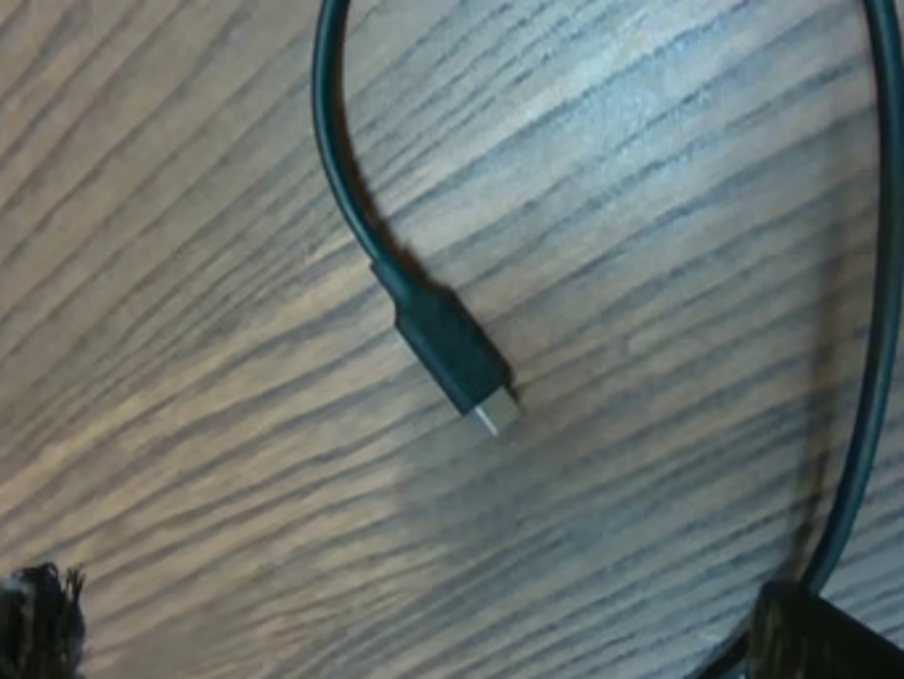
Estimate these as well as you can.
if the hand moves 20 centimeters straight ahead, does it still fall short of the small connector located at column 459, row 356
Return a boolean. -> false
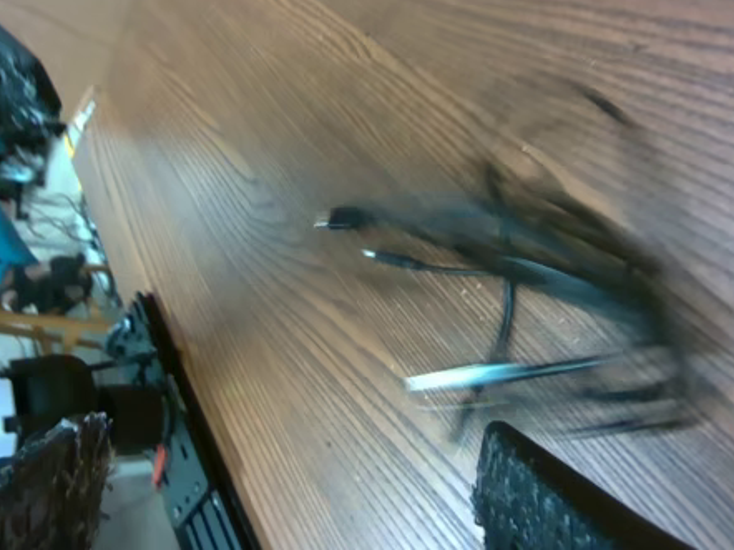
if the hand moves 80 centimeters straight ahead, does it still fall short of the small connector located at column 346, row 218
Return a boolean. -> false
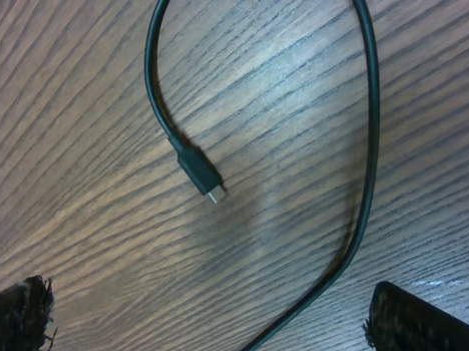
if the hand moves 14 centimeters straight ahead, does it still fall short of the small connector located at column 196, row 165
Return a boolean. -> false
